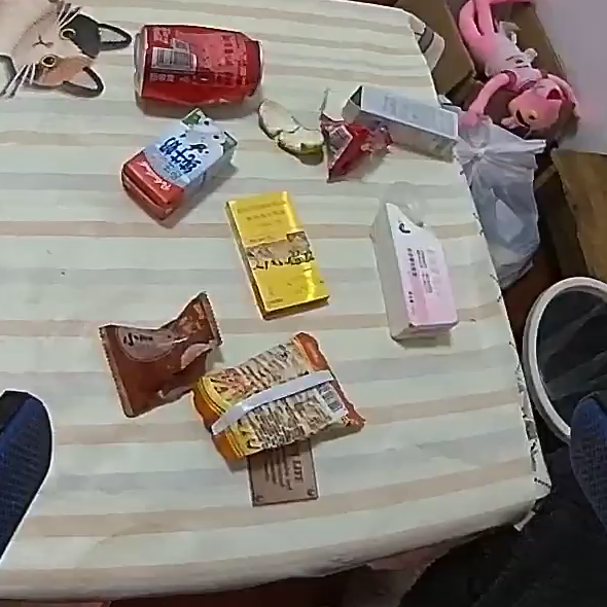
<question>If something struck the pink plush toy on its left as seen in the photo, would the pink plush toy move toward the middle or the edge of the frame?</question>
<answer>the edge</answer>
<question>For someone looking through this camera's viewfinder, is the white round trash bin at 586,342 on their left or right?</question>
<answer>right</answer>
